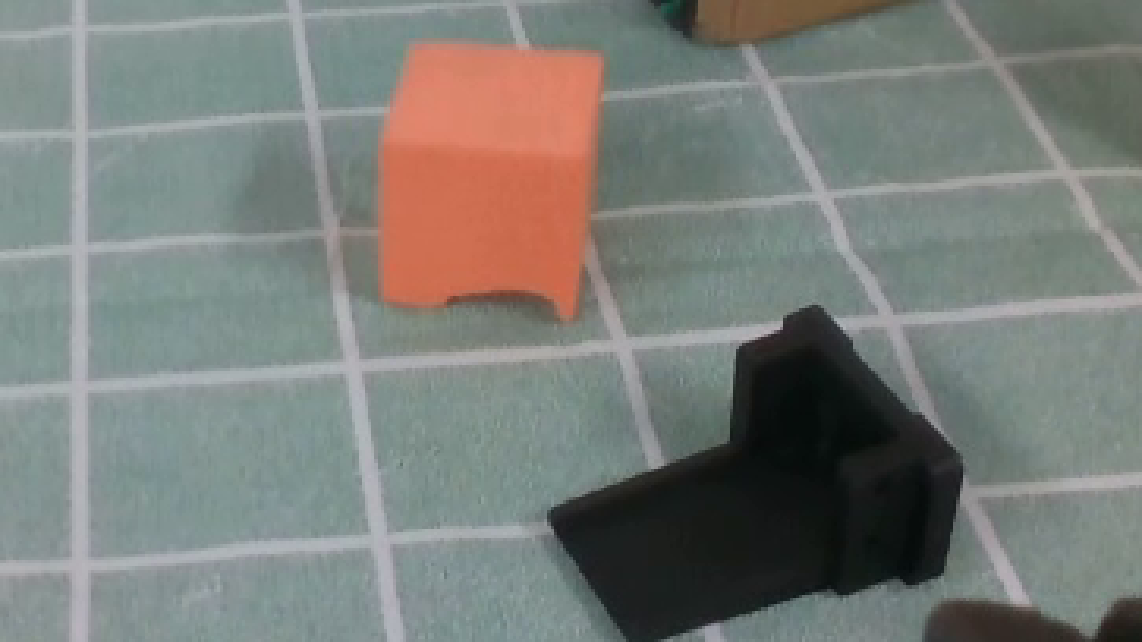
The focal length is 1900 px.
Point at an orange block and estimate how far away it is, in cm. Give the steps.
Location: (495, 171)
Edges: (477, 297), (496, 46)
Size in pixels = √((496 − 477)² + (297 − 46)²) = 252 px
Physical size ≈ 4.6 cm
Distance = focal length × physical size ÷ size in pixels = 1900 × 4.6 ÷ 252 = 34.7 cm
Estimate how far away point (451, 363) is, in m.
0.339
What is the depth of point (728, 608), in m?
0.292
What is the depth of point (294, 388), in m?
0.336
